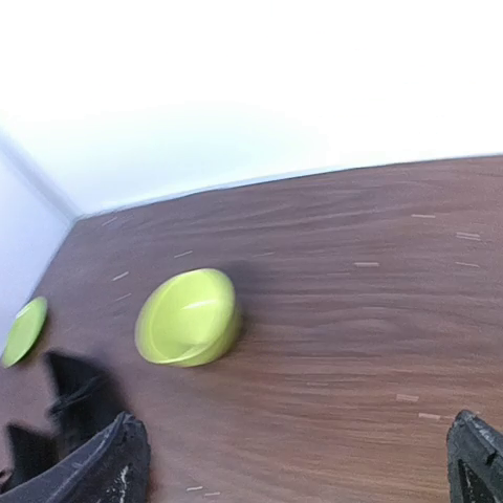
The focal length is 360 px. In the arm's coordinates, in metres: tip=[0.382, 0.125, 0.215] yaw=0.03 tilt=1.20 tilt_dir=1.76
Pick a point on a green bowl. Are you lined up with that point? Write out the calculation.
Green bowl: pixel (188, 319)
Going straight down, the gripper lands at: (397, 483)
Offset right in the image ~ -0.203 m
Offset up in the image ~ 0.192 m
Image right, in the arm's axes = (cos(yaw), sin(yaw)) = (cos(0.03), sin(0.03)) = (1.000, 0.030)
Image up, in the arm's axes = (-sin(yaw), cos(yaw)) = (-0.030, 1.000)
Move = offset right * image right + offset up * image up = -0.203 * (1.000, 0.030) + 0.192 * (-0.030, 1.000) = (-0.209, 0.186) m
New position = tip + move = (0.382, 0.125) + (-0.209, 0.186) = (0.173, 0.311) m
Length of the move = sqrt((-0.209)**2 + 0.186**2) = 0.280 m
Lined up (within 0.02 m)? 0.280 >= 0.02, so no
